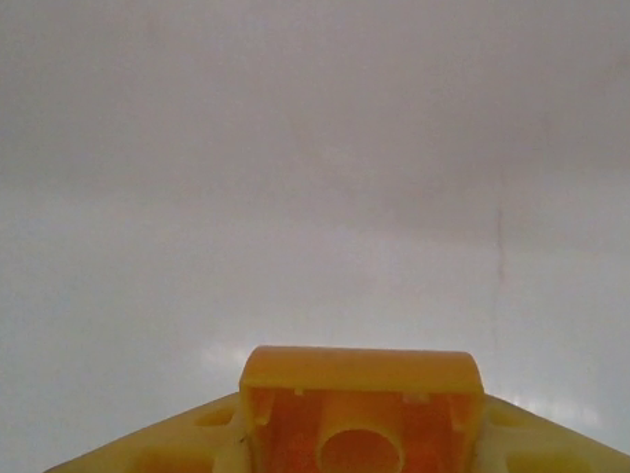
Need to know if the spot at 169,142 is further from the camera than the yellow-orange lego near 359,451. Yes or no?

Yes.

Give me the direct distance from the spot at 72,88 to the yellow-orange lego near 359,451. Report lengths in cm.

The distance is about 19.4cm.

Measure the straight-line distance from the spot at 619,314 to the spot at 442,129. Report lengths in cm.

The distance is about 8.4cm.

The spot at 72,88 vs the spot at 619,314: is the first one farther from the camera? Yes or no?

Yes.

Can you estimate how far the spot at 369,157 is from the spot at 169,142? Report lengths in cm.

Straight line: 7.8cm.

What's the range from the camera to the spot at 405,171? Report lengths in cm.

That's 18.4cm.

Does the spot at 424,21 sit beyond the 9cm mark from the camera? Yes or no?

Yes.

